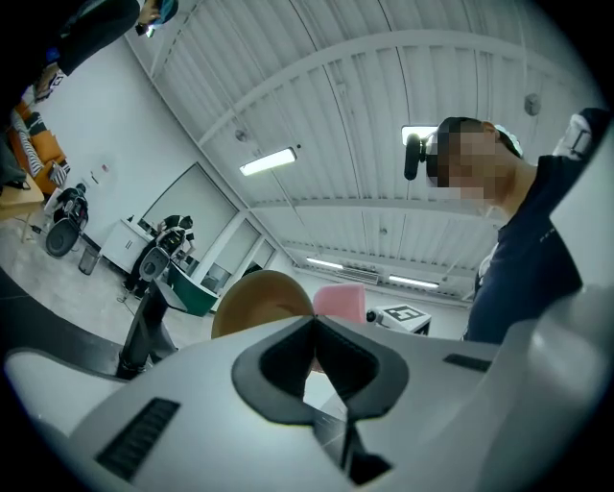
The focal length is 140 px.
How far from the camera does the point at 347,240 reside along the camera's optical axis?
332.9cm

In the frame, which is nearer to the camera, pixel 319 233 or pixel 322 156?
pixel 322 156

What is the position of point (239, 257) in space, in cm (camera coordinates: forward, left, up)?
(385.1, 198.3, -35.1)

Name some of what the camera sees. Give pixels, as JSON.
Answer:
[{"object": "tan bowl", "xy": [257, 300]}]

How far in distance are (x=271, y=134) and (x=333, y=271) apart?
416.5 centimetres

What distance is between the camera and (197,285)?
2.28 metres

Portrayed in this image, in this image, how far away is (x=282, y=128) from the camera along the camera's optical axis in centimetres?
166.9

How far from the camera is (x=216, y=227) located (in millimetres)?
3195

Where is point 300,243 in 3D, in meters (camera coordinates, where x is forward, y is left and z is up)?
(4.516, 0.273, 0.034)

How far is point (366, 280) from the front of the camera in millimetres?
4001

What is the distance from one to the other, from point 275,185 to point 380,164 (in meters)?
1.97

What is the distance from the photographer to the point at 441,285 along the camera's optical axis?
292.7 centimetres

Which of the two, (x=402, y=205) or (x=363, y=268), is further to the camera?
(x=363, y=268)

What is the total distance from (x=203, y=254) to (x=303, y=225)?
98.08 inches

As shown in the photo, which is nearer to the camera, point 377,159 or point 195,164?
point 377,159

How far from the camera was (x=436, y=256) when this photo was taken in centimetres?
242.3

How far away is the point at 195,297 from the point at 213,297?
1.383ft

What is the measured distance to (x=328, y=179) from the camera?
7.059 ft
